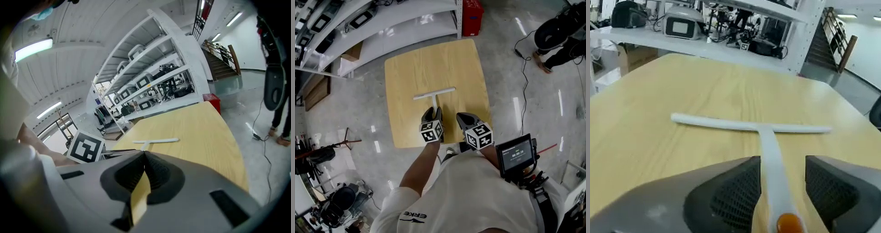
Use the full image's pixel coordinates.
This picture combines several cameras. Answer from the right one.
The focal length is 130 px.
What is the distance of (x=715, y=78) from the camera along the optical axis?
1.024ft

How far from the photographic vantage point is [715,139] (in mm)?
174

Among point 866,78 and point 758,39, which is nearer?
point 758,39

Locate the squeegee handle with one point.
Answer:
[766,171]

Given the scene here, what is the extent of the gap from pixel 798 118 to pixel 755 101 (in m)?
0.088

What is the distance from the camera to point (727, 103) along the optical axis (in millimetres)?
238

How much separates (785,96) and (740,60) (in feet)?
2.305

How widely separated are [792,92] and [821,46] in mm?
4591

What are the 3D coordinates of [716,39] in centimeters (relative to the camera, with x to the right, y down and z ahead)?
(-20.7, -67.7, 111.5)

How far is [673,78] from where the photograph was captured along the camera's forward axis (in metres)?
0.293

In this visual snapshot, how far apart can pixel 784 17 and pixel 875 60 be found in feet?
14.340

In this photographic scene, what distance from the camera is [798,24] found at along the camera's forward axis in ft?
3.068

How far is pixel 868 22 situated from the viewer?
7.266ft

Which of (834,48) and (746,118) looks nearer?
(746,118)

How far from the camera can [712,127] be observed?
190mm

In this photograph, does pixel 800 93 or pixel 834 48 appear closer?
pixel 800 93

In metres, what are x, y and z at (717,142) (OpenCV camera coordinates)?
(-0.022, 0.032, 0.170)

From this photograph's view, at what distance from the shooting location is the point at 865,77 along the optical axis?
2787 millimetres
